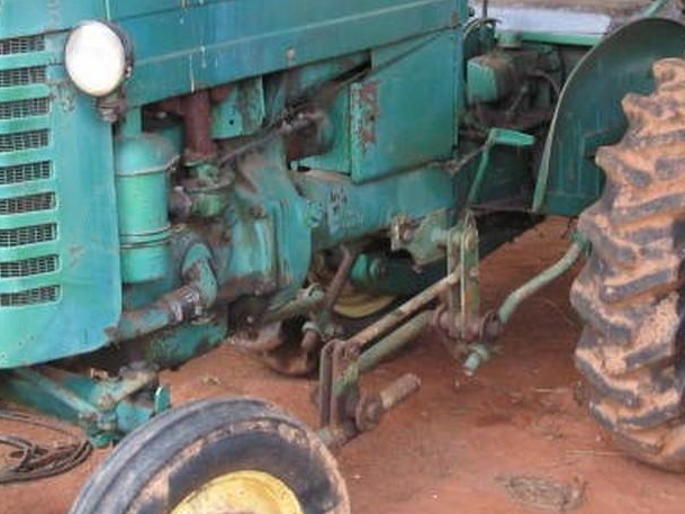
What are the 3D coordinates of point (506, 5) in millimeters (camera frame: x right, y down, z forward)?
(557, -854, 5424)

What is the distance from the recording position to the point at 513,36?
5.17m

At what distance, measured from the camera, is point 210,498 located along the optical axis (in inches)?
131

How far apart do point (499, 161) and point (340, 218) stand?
0.93 m

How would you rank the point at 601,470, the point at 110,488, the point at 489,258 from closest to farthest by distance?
the point at 110,488, the point at 601,470, the point at 489,258

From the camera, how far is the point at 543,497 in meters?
4.54

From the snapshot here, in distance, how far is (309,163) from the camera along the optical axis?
4.27 m

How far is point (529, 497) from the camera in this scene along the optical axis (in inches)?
179

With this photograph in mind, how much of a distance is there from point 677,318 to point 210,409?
1.40 metres

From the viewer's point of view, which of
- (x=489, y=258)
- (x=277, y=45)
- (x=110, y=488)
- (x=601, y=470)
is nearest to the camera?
(x=110, y=488)

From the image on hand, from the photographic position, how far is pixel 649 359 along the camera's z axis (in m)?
4.13

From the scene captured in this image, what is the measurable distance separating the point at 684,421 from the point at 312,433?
1255mm

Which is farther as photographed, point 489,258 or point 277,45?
point 489,258

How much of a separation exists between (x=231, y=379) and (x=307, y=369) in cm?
30

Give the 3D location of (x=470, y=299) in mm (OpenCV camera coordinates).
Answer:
(367, 122, 4585)

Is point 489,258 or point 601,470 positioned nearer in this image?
point 601,470

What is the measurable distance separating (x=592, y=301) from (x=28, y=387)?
152cm

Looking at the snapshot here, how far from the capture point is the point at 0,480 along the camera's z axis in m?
4.51

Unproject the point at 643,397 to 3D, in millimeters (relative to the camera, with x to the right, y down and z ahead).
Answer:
(788, 368, 4202)

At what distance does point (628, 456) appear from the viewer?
480 cm

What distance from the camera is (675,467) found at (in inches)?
175

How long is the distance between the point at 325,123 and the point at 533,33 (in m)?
1.32

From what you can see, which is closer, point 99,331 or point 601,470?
point 99,331
